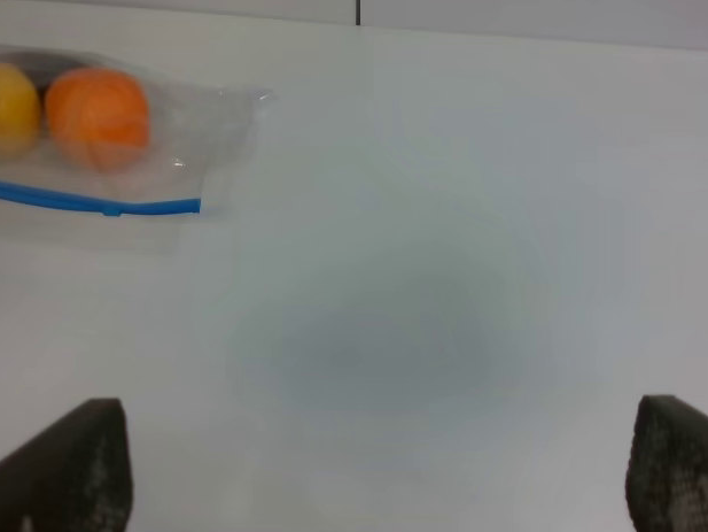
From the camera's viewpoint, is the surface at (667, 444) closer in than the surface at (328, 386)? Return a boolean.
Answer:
true
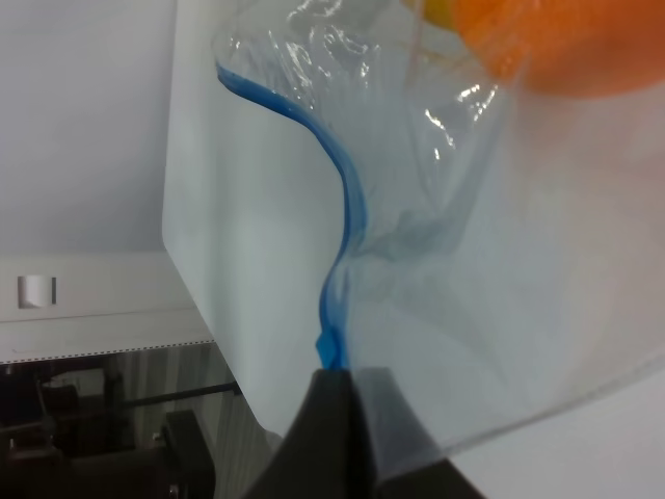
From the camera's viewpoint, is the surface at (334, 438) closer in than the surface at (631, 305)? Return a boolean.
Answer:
true
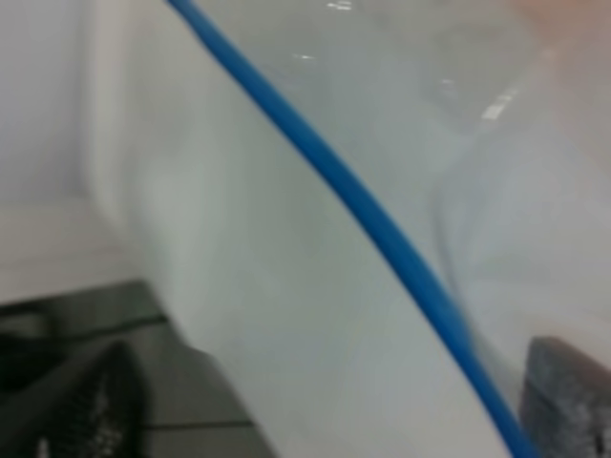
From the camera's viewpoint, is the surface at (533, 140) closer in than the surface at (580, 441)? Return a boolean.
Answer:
false
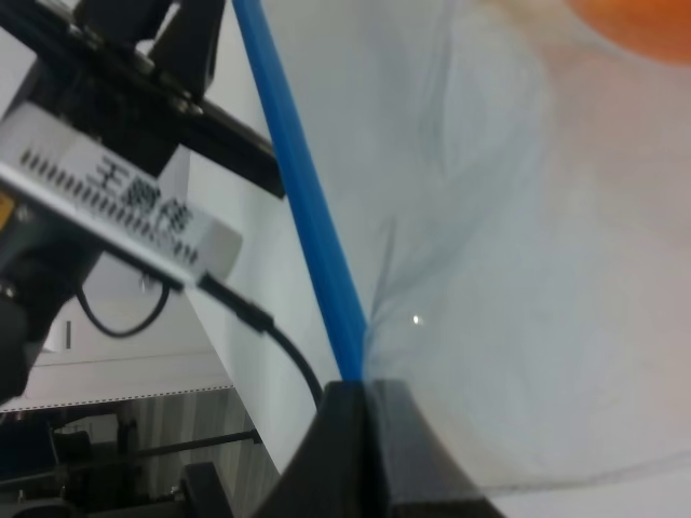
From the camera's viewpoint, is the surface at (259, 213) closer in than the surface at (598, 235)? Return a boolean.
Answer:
false
